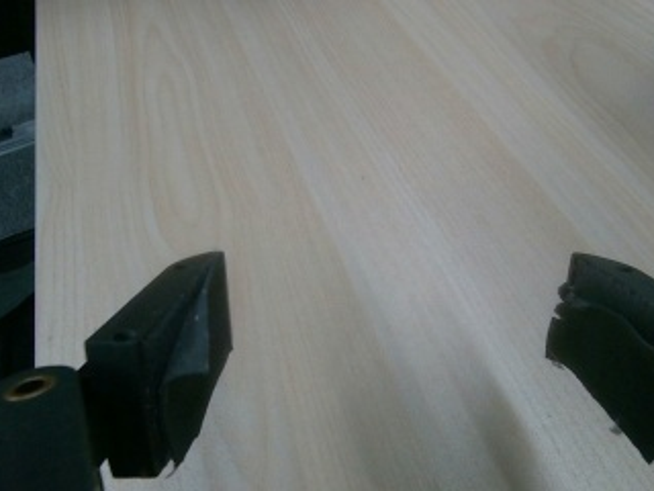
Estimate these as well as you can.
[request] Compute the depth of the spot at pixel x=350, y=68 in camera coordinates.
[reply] 0.219 m
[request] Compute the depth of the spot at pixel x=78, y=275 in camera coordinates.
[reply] 0.174 m
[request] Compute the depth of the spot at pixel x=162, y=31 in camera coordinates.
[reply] 0.257 m
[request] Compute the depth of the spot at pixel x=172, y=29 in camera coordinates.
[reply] 0.256 m
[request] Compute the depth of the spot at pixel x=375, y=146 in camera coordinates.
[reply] 0.189 m
